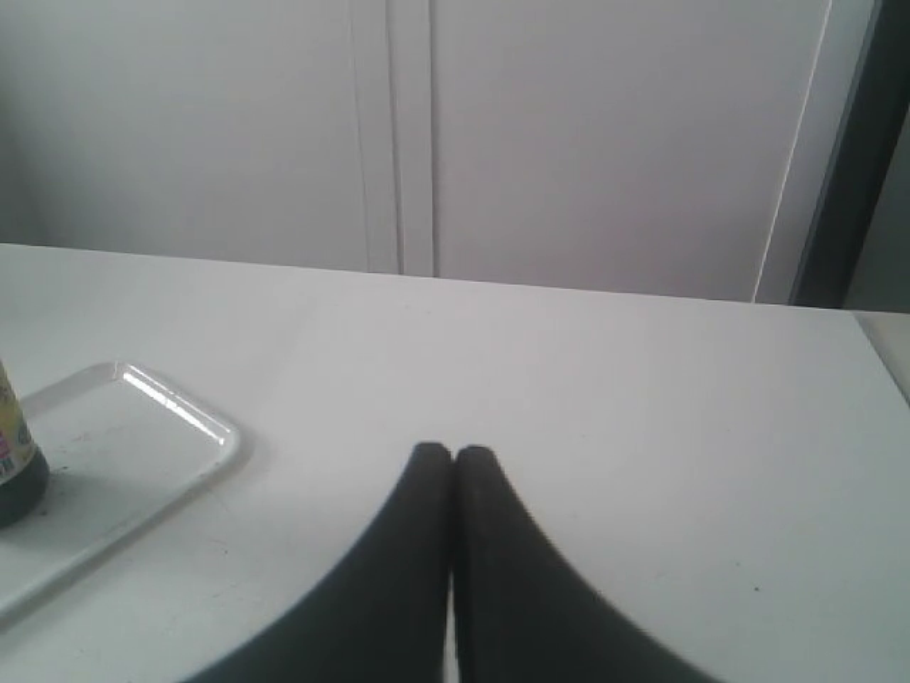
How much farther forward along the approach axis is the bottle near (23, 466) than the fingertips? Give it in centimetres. Around 30.2 centimetres.
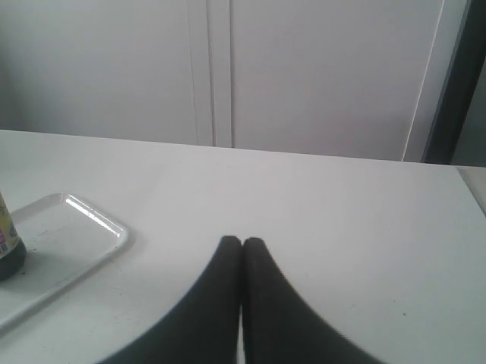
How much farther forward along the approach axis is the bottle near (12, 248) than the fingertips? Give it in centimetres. Around 30.2 centimetres.
